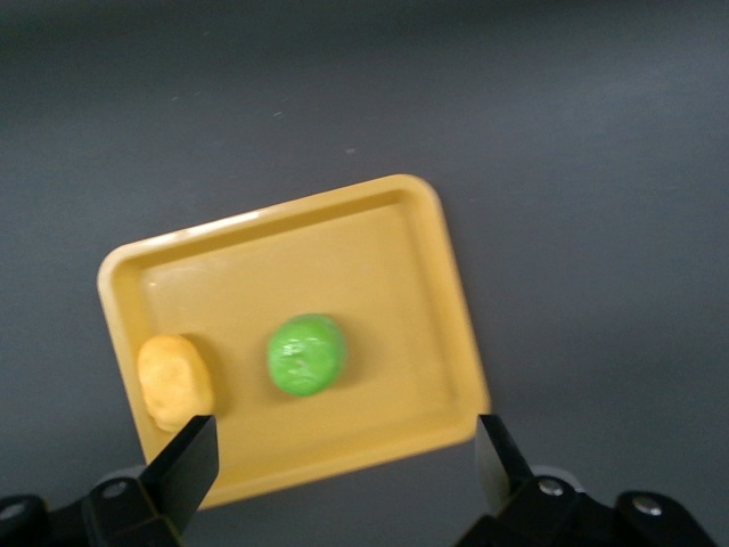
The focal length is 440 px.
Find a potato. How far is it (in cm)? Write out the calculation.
Location: (174, 382)
Opposite edges: (142, 393), (205, 368)
Size in the image = √((205 − 142)² + (393 − 368)²) = 68 px
Actual size ≈ 5.7 cm
Distance = focal length × actual size ÷ size in the image = 440 × 5.7 ÷ 68 = 36.9 cm
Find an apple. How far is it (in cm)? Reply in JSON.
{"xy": [306, 354], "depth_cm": 38.1}
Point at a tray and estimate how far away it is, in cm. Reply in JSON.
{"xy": [376, 239], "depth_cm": 44.7}
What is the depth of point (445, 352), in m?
0.445
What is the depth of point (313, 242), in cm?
44.6
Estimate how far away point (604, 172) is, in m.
0.453
